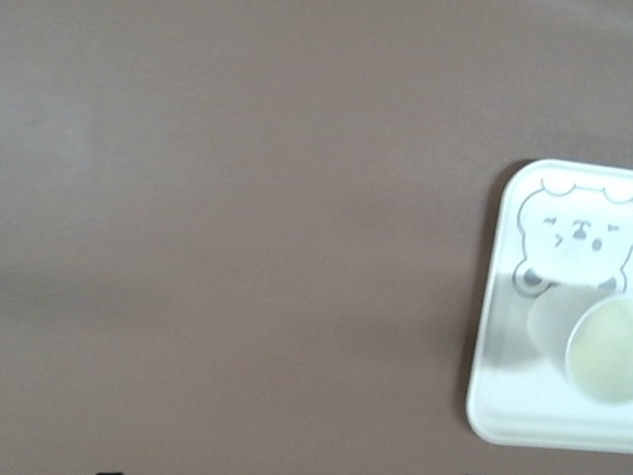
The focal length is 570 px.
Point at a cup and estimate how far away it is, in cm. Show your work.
Location: (613, 343)
Opposite edges: (593, 398), (607, 295)
Size in pixels = √((607 − 593)² + (398 − 295)²) = 104 px
Physical size ≈ 7.4 cm
Distance = focal length × physical size / size in pixels = 570 × 7.4 / 104 = 40.6 cm
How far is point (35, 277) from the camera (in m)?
0.408
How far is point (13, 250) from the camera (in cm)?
40.3
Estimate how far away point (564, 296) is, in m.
0.431
